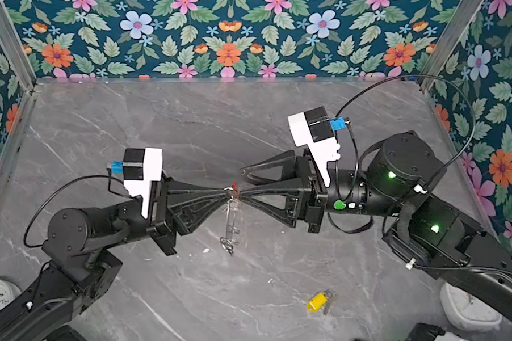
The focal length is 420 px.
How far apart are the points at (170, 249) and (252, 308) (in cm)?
38.7
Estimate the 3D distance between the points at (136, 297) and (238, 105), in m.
0.562
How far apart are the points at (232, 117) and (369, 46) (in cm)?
44.2
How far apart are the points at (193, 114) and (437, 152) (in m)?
0.648
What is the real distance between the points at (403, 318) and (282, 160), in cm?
52.5
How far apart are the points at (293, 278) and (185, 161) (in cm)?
37.7
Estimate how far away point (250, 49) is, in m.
1.187
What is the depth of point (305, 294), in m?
0.853
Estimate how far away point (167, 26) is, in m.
1.129
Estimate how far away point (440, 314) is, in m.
0.827
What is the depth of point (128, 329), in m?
0.813
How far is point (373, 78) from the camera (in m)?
1.265
